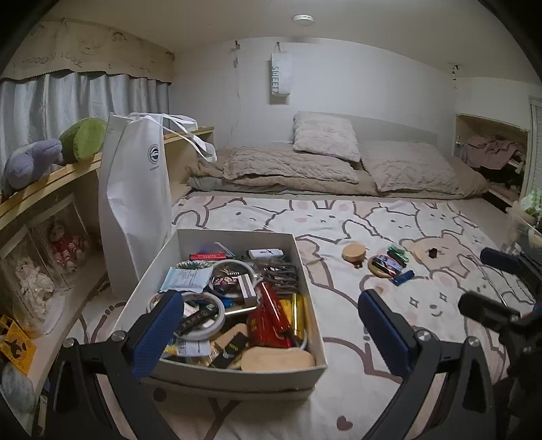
What distance is there between the surface at x=364, y=158 and the surface at x=419, y=173?
[A] 0.163m
[B] 0.348m
Answer: [B]
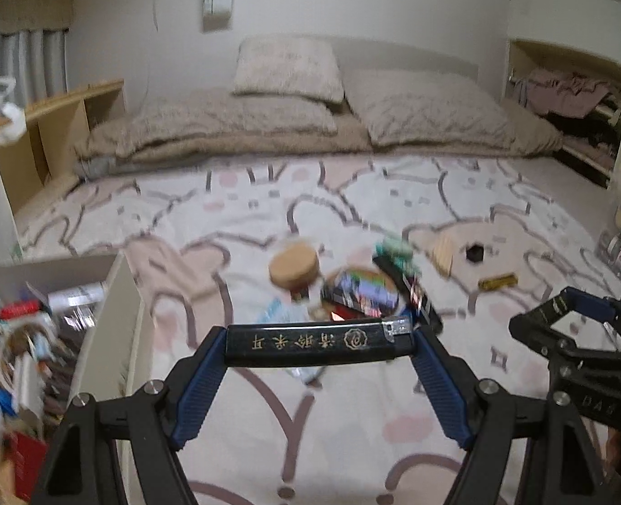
What distance is there between the surface at x=232, y=261 and the surface at x=359, y=381?
[A] 0.540m
[B] 0.251m
Answer: [B]
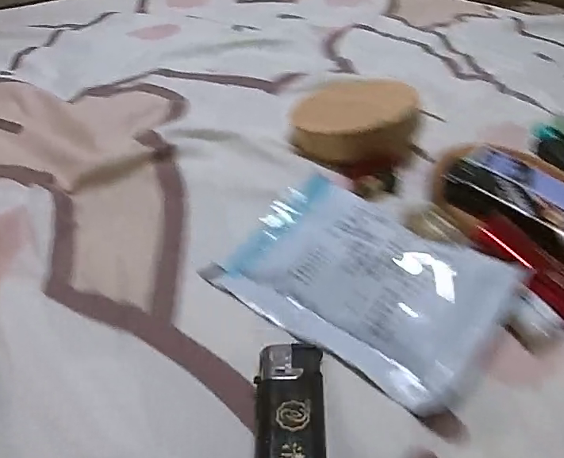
What distance is there between the surface at x=519, y=167 and the surface at x=166, y=375?
[A] 0.115m
[B] 0.182m
Answer: [B]
